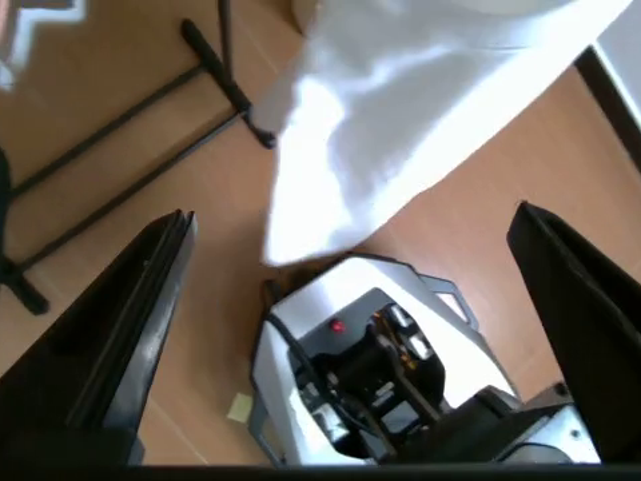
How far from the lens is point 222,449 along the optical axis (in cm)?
126.6

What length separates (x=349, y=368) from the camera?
109.6cm

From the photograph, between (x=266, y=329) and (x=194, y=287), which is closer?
(x=266, y=329)

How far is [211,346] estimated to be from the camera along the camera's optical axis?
4.140 feet

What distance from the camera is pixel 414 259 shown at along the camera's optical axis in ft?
4.459

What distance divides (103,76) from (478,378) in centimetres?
128.9

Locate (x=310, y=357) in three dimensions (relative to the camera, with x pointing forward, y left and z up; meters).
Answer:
(1.053, 0.022, -0.283)

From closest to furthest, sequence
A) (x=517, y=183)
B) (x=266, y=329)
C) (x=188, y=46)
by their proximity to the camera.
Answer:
(x=266, y=329)
(x=188, y=46)
(x=517, y=183)

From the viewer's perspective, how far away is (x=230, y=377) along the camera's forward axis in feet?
4.170

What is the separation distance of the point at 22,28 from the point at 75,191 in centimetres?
44.2

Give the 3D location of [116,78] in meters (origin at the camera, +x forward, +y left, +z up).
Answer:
(1.189, 0.557, 0.446)

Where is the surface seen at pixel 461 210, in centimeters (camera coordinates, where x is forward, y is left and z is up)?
(139.2, -45.3, 9.6)

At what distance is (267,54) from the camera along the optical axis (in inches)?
50.05

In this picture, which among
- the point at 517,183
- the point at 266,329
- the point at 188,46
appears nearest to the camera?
the point at 266,329

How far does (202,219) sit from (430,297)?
26.25 inches

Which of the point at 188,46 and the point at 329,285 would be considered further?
the point at 188,46

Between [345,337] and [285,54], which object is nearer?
[345,337]

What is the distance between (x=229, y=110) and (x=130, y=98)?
26.9 centimetres

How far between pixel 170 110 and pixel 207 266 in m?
0.453

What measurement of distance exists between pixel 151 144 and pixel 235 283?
0.458 metres

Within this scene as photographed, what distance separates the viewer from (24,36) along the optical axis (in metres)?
1.136

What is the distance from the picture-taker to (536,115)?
144.4 centimetres

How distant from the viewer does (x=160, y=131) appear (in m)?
1.218
